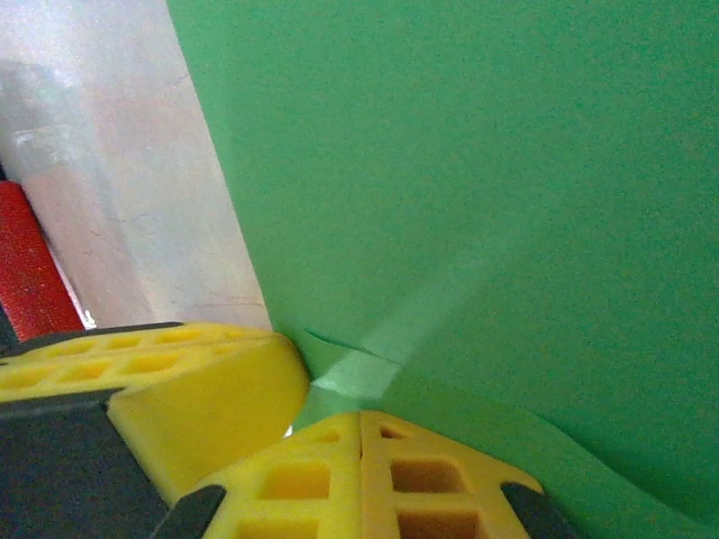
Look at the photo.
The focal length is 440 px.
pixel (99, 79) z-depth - 12.7cm
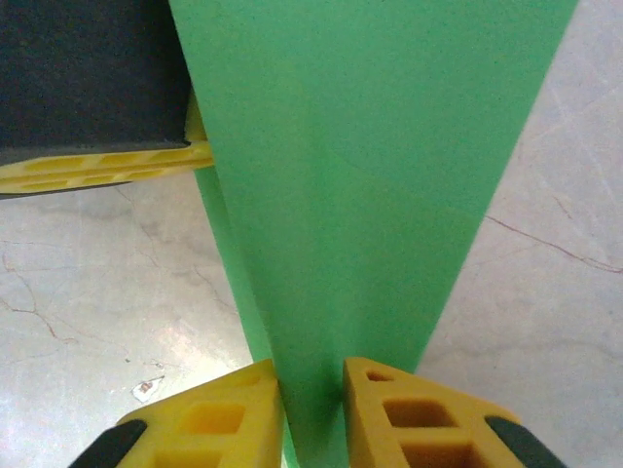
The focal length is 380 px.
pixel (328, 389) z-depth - 8.8cm
